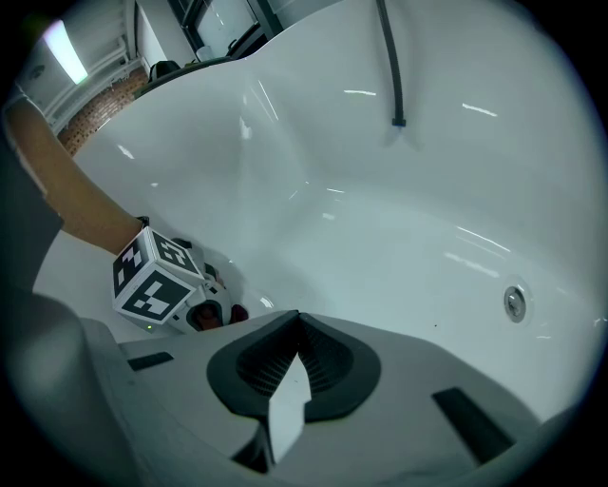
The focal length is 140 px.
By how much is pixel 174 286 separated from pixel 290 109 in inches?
15.87

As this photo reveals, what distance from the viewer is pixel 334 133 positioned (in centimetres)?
25.8

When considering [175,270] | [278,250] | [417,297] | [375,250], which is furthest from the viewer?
[278,250]

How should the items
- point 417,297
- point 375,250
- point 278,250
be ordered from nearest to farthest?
1. point 417,297
2. point 375,250
3. point 278,250

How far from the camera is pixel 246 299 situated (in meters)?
0.263

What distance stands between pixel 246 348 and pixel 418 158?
0.329m

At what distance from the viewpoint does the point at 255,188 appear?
0.296 m

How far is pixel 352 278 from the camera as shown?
0.762ft

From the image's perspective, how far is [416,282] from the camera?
18.8 cm

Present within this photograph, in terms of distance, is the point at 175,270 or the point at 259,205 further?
the point at 259,205

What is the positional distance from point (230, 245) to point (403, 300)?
1.081 feet

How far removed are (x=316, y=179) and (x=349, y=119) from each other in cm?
15.8

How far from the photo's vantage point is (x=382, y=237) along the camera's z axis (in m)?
0.249

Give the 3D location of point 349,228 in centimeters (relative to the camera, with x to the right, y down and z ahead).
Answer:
(9.6, -3.1, 28.3)

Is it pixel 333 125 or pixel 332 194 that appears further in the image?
pixel 332 194

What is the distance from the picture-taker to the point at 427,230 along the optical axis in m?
0.216

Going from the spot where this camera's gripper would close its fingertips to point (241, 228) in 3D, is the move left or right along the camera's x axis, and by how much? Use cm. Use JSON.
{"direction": "left", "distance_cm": 11.9}

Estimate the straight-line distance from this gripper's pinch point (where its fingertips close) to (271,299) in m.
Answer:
0.163

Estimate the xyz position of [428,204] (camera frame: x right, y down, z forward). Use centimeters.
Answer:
(23.8, -7.4, 21.3)

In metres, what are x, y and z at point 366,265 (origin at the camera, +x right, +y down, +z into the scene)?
(0.111, 0.038, 0.235)

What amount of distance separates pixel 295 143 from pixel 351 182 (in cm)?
16.9

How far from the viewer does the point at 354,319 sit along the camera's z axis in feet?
0.654

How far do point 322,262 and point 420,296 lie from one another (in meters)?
0.173

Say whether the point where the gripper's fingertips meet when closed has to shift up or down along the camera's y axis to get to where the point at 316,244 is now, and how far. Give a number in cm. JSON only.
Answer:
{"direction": "up", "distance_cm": 5.1}

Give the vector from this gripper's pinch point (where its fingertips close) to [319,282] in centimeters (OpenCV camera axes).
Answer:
(3.9, 1.5, 13.9)

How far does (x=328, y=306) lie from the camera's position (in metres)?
0.222
